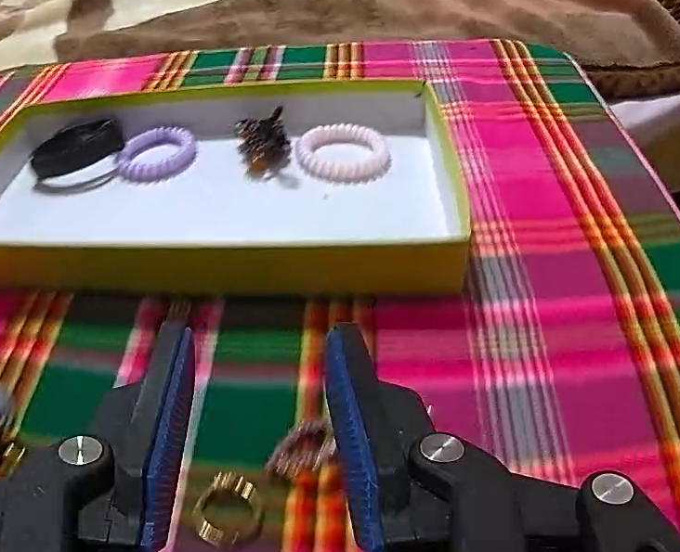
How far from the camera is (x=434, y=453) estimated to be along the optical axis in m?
0.085

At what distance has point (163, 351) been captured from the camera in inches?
4.24

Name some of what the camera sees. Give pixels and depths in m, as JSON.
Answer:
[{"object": "pink-and-green plaid cloth", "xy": [583, 317], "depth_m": 0.241}]

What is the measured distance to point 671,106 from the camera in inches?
23.49

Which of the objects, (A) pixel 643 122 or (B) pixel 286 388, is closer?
(B) pixel 286 388

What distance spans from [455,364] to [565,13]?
59.8cm

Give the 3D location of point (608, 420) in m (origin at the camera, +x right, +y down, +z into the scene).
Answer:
(0.107, 0.059, 0.204)

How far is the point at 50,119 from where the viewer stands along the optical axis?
0.349 metres

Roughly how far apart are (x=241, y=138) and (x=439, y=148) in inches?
4.54

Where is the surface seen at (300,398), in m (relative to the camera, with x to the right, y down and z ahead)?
(-0.014, 0.048, 0.220)

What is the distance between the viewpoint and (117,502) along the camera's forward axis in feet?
0.239

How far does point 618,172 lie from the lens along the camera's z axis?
318 millimetres

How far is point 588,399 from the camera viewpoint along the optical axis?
213 mm

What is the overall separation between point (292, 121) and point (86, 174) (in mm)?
136

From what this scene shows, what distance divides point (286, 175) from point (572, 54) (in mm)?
454

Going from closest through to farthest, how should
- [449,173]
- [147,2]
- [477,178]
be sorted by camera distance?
1. [449,173]
2. [477,178]
3. [147,2]

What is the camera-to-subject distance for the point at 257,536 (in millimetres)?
179
